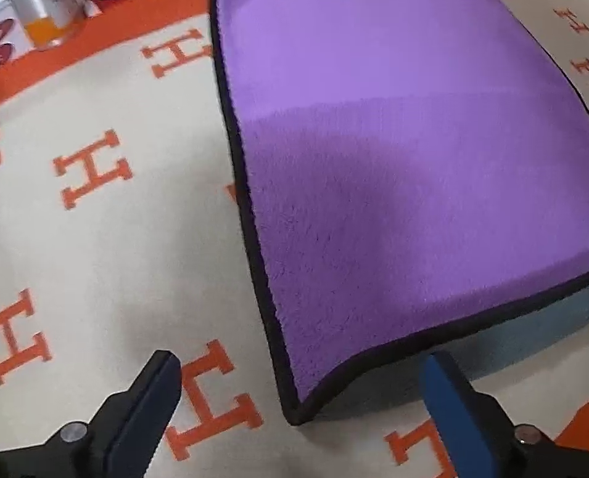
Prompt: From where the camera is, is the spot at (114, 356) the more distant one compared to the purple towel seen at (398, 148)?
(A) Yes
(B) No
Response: B

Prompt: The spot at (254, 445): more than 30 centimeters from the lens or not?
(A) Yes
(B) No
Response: B

